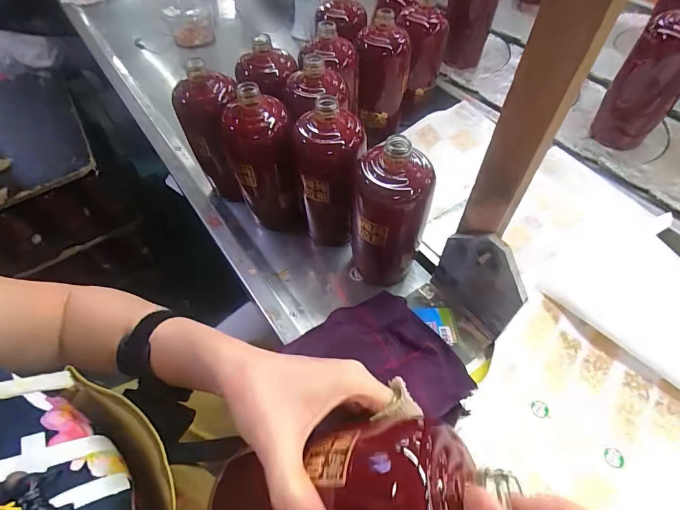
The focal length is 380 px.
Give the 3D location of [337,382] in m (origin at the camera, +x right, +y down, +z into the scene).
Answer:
(-0.001, 0.081, 0.241)

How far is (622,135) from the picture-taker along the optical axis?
0.552 meters

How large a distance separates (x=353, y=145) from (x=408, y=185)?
0.313ft

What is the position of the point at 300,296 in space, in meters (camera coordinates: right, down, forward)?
(-0.049, 0.052, 0.472)

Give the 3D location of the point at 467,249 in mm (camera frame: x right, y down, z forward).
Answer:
(130, -6, 384)

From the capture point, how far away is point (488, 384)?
38.9 cm

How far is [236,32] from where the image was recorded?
3.383ft

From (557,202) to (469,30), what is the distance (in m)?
0.387

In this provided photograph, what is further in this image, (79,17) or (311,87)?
(79,17)

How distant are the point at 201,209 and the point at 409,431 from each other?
44.3cm

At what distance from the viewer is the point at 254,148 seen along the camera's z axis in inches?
17.49

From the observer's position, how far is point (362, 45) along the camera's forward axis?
541 mm

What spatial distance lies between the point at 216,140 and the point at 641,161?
0.606 metres

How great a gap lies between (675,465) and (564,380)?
105 millimetres

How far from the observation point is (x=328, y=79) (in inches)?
17.52

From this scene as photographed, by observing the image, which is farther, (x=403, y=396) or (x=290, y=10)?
(x=290, y=10)

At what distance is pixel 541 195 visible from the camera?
0.527m

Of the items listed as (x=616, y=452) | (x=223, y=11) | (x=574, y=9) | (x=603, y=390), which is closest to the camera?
(x=574, y=9)

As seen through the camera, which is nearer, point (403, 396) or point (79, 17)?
point (403, 396)

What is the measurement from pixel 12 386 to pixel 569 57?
0.374 meters

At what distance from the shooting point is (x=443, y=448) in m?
0.197

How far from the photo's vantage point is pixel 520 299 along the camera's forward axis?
363 mm

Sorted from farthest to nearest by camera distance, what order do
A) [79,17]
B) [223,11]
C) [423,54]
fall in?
1. [223,11]
2. [79,17]
3. [423,54]
